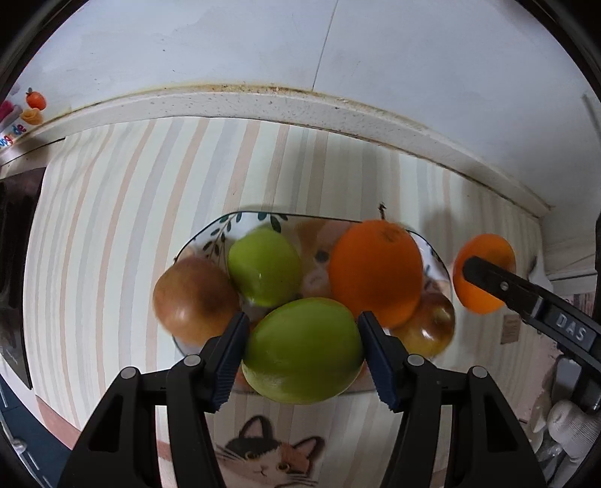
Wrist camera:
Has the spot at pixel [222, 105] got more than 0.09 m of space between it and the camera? yes
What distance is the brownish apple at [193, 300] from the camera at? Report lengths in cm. Roughly 12.9 cm.
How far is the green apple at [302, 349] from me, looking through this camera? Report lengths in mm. Roughly 84 mm from the viewpoint.
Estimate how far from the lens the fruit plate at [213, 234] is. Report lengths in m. It's 0.187 m away.
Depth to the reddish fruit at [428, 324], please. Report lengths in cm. 16.0 cm or so.
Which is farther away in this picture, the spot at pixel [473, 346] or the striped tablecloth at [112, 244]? The farther one is the spot at pixel [473, 346].
